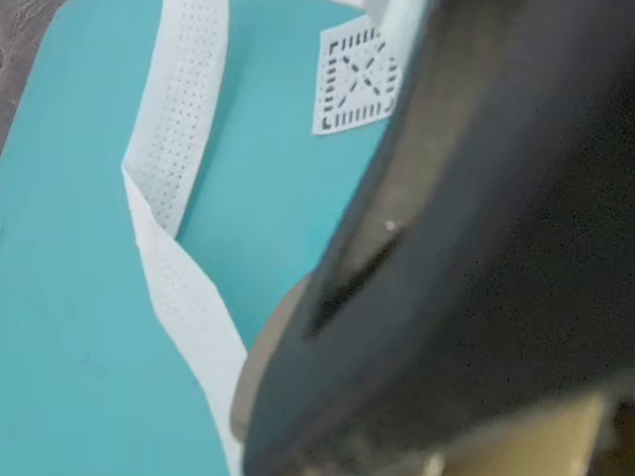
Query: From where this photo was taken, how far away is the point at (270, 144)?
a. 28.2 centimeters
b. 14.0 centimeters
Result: b. 14.0 centimeters
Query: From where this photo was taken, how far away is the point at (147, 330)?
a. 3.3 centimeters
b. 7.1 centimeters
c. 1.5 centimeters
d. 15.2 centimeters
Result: d. 15.2 centimeters
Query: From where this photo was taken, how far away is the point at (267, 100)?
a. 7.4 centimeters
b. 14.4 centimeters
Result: b. 14.4 centimeters
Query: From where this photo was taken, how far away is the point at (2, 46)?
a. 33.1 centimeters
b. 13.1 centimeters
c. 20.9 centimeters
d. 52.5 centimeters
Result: a. 33.1 centimeters
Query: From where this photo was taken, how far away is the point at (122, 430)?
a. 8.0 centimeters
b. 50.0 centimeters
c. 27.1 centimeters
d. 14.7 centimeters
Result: d. 14.7 centimeters
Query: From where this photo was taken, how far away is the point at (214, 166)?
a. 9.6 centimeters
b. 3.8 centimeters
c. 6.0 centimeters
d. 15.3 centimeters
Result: d. 15.3 centimeters
